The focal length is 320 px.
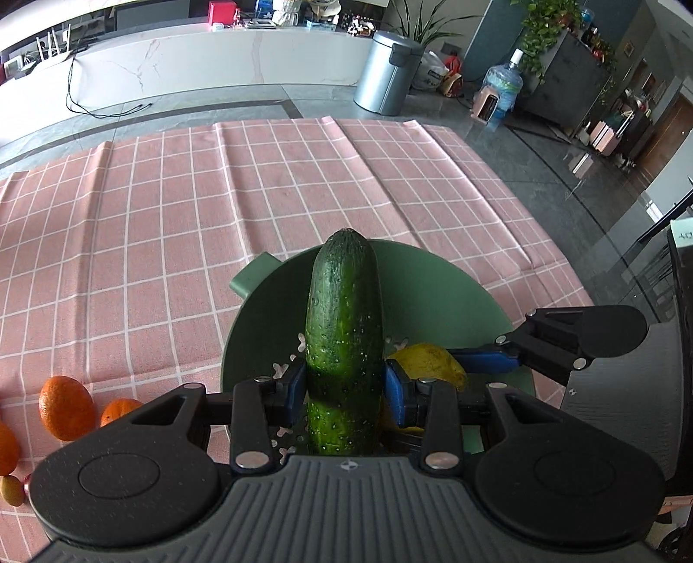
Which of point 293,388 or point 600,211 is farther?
point 600,211

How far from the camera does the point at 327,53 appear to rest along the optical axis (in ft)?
4.34

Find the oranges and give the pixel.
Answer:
[67, 407]

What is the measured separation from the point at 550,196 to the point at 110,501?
1949mm

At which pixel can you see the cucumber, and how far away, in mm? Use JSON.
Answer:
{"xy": [344, 312], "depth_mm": 128}

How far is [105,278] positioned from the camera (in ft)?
0.76

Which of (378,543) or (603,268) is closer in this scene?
(378,543)

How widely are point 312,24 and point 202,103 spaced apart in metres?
0.70

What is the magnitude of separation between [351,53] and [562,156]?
1.90 m

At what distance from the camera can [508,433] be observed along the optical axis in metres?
0.06

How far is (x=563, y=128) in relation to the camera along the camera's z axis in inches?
101.57

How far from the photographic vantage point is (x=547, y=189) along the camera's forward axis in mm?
1529

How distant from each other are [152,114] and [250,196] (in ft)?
3.94

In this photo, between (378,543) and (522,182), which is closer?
(378,543)

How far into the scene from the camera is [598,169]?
2.42 metres

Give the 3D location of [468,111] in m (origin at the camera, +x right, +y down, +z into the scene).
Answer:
(0.813, -1.206, 1.843)

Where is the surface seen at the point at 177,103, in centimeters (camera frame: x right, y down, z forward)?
(-75.8, -82.5, 111.3)

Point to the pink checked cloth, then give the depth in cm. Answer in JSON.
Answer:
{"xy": [173, 225], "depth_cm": 28.2}

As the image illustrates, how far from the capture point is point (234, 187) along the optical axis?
1.072 ft

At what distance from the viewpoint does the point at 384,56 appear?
1.16 m
